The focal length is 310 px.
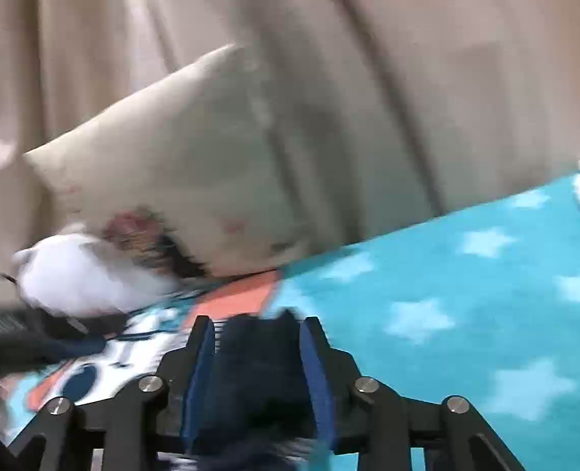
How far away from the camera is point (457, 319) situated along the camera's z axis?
0.708 feet

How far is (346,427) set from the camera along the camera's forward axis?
0.06 meters

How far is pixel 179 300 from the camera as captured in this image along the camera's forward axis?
0.45 meters

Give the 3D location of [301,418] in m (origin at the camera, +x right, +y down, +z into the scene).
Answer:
(0.010, 0.117, 0.176)

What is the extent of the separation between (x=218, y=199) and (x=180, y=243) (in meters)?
0.08

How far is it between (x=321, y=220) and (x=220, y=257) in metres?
0.14

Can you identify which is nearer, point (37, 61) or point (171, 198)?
point (171, 198)

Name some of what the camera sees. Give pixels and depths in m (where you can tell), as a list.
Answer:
- pants [256,381]
- blanket [489,299]: 0.213 m

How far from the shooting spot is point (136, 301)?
0.47 metres

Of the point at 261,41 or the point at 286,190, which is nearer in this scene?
the point at 261,41

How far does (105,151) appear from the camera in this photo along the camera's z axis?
11.94 inches

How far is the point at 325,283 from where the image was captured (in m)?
0.34

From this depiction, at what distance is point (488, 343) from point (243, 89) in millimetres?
299

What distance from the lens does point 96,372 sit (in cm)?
36.3

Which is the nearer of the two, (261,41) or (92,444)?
(92,444)

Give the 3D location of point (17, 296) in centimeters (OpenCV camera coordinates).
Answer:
(-73.8, 16.6, 59.9)

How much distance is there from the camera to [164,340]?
369 millimetres

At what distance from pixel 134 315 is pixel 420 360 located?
457mm
